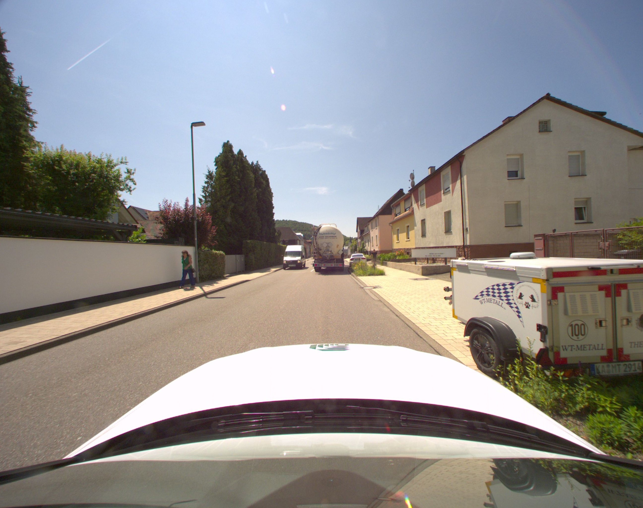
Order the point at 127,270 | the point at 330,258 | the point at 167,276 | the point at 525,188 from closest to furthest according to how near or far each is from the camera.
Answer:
the point at 127,270, the point at 167,276, the point at 525,188, the point at 330,258

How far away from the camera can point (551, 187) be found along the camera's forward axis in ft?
46.0

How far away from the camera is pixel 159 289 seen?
385 inches

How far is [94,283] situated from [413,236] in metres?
22.8

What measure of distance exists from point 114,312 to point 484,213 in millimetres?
17146

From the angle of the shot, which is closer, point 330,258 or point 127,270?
point 127,270

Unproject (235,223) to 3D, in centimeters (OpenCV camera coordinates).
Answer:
(-856, -275, 2271)

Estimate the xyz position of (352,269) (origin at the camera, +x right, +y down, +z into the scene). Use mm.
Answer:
(2132, 1354, 19171)

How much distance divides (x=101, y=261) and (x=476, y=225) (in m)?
17.2

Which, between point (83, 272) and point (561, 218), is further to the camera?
point (561, 218)

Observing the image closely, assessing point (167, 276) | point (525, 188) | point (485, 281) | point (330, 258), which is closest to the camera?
point (485, 281)

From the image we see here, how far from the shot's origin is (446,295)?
13.9 ft

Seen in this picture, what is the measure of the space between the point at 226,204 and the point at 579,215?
26.1 m

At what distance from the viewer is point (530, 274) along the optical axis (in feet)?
7.87

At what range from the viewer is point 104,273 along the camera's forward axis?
24.4ft

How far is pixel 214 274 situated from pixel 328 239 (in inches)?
320

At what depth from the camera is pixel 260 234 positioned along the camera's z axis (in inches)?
1079

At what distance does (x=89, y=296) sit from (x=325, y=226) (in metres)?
13.8

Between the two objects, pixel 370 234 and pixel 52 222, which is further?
pixel 370 234

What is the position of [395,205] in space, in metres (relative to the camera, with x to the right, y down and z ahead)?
(8.60, -5.68, 29.62)

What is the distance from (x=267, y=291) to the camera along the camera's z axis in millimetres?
10143

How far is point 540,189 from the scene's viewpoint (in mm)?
14025

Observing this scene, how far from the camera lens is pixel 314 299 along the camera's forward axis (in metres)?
8.05
